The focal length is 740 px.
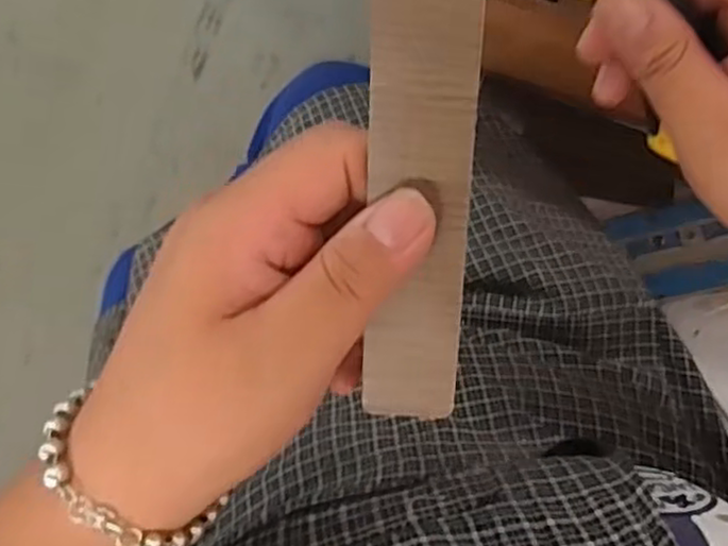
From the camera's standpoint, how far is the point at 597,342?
1.529 feet

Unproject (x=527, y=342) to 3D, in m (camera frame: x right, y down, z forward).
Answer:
(0.105, 0.042, 0.450)

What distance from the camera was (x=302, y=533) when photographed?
0.28 metres

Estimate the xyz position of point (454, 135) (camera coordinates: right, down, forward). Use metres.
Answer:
(0.026, -0.037, 0.193)

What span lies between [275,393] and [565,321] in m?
0.30

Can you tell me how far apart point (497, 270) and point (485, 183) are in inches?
3.09

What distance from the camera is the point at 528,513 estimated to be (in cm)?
26.5

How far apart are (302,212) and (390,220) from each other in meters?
0.02

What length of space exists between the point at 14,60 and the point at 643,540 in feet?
5.15

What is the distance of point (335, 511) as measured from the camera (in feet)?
0.95

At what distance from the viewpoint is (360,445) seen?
0.41 metres

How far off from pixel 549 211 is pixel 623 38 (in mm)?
310

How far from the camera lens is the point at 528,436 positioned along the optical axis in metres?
0.40

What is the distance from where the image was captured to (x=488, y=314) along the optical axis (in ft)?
1.55

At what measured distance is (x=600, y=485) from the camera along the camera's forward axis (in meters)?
0.27

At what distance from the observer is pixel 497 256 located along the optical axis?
0.48m

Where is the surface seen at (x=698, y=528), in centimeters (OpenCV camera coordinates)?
(11.7, 8.8, 24.9)
